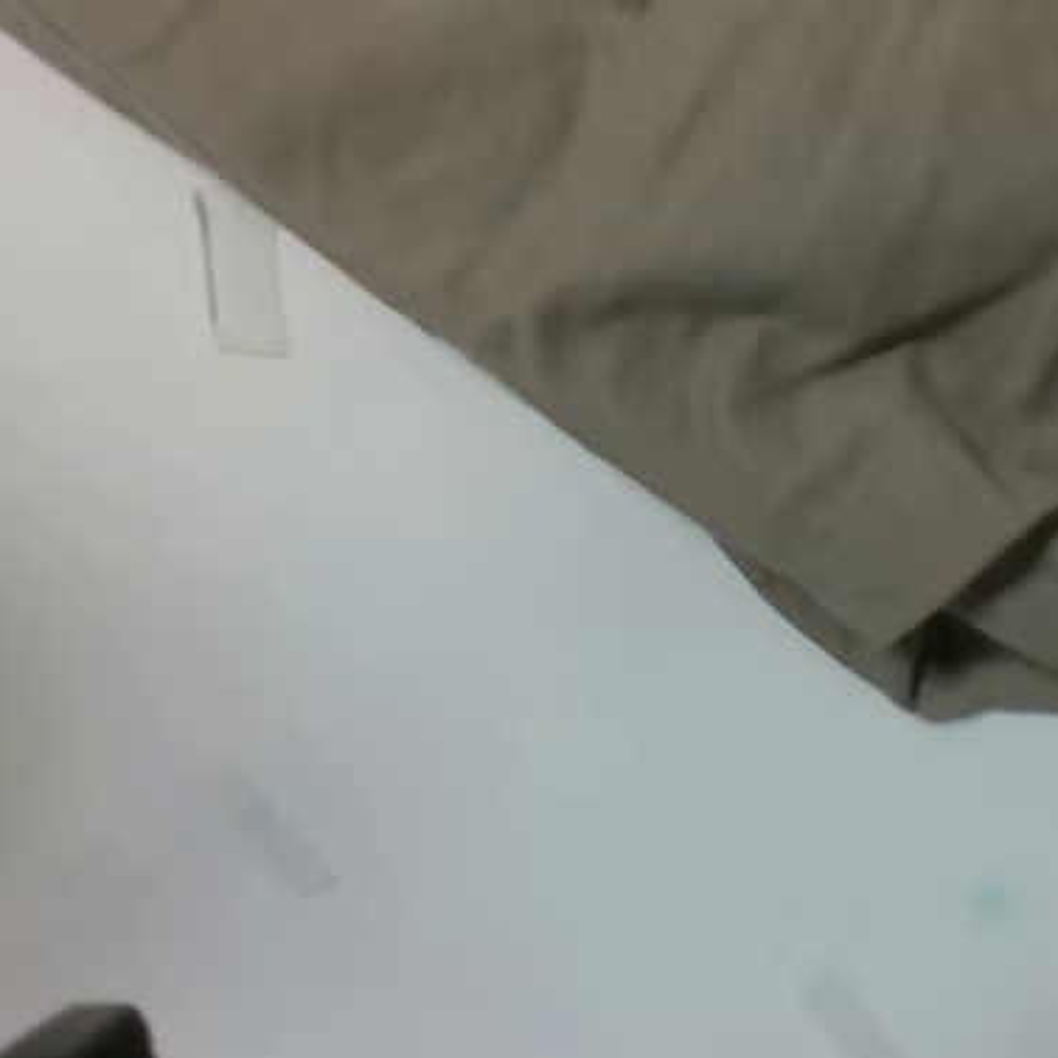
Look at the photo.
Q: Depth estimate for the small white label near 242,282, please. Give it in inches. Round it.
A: 12 in
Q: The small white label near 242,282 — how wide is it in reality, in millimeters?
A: 13 mm
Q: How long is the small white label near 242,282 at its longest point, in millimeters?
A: 29 mm
